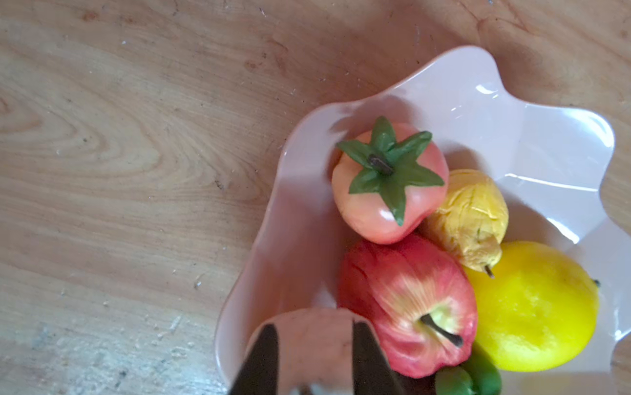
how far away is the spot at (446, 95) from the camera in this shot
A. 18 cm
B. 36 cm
A
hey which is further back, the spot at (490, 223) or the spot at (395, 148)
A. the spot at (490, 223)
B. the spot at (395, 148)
A
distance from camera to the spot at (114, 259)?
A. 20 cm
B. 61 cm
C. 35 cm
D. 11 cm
A
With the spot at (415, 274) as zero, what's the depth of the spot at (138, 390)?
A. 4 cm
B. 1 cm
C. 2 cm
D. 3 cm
A
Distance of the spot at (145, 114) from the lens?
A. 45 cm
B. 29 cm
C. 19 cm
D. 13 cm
C
